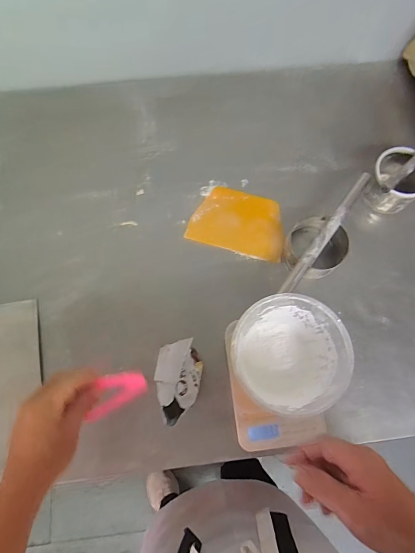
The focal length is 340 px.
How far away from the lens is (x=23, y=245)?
689mm

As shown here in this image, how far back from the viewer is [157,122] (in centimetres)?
77.9

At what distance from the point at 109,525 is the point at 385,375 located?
1.210 meters

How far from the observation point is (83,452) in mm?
573

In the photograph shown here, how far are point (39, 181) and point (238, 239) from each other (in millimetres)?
448

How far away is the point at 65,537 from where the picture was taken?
1.251 metres

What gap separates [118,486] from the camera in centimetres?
132.3

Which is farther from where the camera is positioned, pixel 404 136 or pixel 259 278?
pixel 404 136

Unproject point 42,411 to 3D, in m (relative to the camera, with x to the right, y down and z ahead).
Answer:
(-0.180, 0.147, 0.372)

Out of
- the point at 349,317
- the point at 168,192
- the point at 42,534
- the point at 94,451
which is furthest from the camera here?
the point at 42,534

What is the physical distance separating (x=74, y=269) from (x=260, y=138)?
49.2cm

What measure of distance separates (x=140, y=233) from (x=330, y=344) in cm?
41.3

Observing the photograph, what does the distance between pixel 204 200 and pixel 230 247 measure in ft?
0.387

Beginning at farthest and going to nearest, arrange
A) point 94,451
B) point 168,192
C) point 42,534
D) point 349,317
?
1. point 42,534
2. point 168,192
3. point 349,317
4. point 94,451

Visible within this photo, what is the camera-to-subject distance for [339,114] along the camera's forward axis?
816 mm

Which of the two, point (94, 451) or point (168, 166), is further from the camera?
point (168, 166)

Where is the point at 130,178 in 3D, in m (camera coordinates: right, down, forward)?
(-0.166, -0.213, 0.741)

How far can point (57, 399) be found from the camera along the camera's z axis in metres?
0.382

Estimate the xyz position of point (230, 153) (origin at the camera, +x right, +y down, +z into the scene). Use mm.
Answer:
(52, -272, 757)

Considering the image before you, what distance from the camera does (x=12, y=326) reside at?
62.6 centimetres

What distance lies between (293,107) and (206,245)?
410 mm

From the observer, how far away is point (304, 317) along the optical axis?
0.551m

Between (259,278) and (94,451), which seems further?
(259,278)
